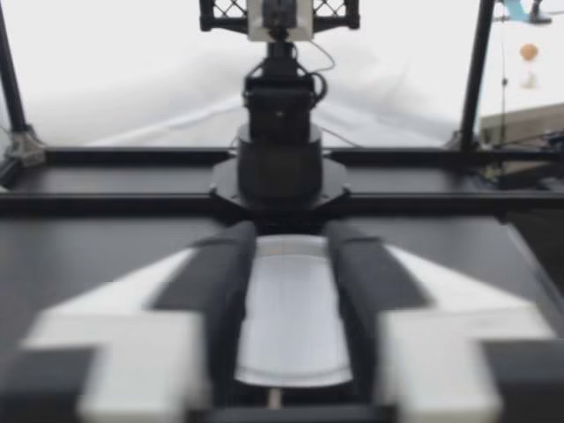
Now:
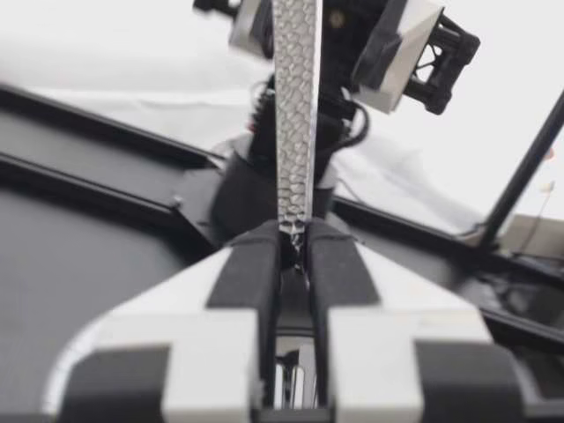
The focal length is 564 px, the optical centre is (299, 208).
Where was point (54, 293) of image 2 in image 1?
[146, 267]
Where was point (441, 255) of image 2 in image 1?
[433, 166]
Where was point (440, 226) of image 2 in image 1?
[429, 144]
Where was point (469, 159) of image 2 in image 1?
[435, 82]
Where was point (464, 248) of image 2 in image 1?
[451, 154]
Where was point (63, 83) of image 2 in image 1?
[106, 133]
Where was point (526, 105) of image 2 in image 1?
[461, 24]
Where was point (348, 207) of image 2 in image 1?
[347, 153]
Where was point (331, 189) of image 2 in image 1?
[319, 140]
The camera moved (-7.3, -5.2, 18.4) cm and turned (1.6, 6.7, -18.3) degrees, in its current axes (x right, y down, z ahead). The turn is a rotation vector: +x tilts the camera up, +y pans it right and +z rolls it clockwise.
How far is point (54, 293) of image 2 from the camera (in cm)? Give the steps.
Match in image 1: (146, 267)
Lens distortion: small
With the camera's turn undone = (146, 267) rotated by (-1.6, -6.7, 18.3) degrees = (59, 221)
Parallax in y = 221 − 293 = -72 px
Pixels from centre = 221 − 208 = 13 px
Depth = (focal length × move down − pixels from centre × move ahead) / parallax = (564 × (-5.2) − 13 × 18.4) / (-72) = (-2932.8 − 239.2) / (-72) = -3172 / (-72) = 44.1 cm
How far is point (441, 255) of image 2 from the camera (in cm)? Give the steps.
Match in image 1: (433, 166)
Lens distortion: small
With the camera's turn undone = (433, 166) rotated by (-1.6, -6.7, 18.3) degrees = (370, 215)
Parallax in x = 370 − 441 = -71 px
Pixels from centre = 370 − 299 = 71 px
Depth = (focal length × move right − pixels from centre × move ahead) / parallax = (564 × (-7.3) − 71 × 18.4) / (-71) = (-4117.2 − 1306.4) / (-71) = -5423.6 / (-71) = 76.4 cm
